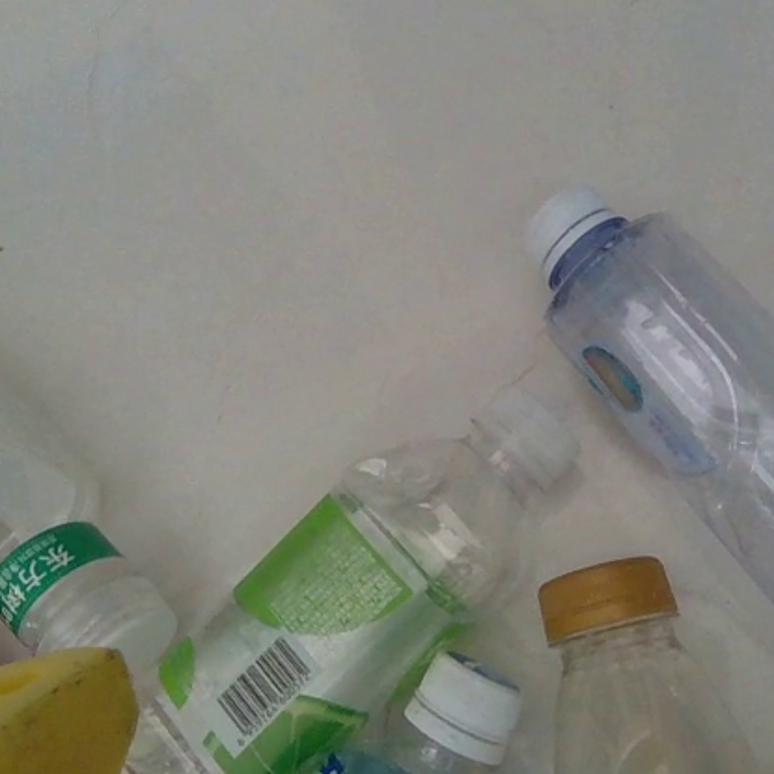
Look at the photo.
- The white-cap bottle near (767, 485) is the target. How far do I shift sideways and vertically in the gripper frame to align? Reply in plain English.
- The sideways and vertical offset from the gripper's axis to the white-cap bottle near (767, 485) is 7.6 cm to the right and 3.3 cm down.
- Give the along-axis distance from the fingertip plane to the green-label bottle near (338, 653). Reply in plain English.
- The green-label bottle near (338, 653) lies ahead of the gripper tips, along the gripper axis, by 8.3 cm.
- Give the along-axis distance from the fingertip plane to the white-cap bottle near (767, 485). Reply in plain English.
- The white-cap bottle near (767, 485) lies ahead of the gripper tips, along the gripper axis, by 10.5 cm.
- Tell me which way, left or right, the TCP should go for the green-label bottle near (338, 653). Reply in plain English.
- From the hand's current position, the green-label bottle near (338, 653) is to the left.
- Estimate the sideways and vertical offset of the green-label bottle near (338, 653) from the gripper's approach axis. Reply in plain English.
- The in-plane displacement from the gripper axis to the green-label bottle near (338, 653) amounts to 4.2 cm to the left and 7.4 cm down.
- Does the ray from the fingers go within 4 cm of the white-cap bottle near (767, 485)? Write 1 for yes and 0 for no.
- 0
